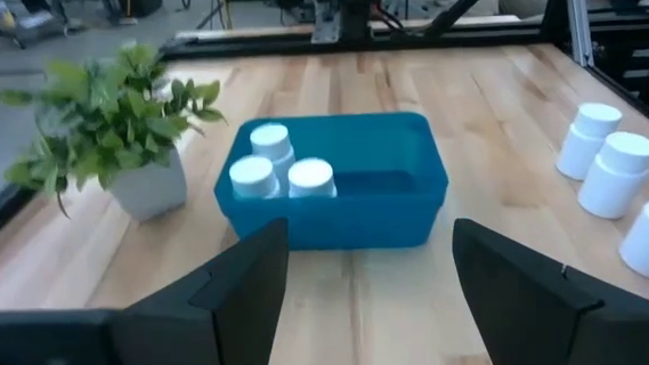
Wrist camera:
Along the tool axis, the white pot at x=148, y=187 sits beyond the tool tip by two hundred seventeen millimetres.
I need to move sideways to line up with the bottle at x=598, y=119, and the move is two hundred fifty-two millimetres to the right.
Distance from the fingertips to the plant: two hundred seventy-two millimetres.
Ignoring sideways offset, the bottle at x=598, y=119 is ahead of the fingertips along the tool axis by two hundred seventy millimetres.
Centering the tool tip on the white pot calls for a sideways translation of one hundred eighty-six millimetres to the left.
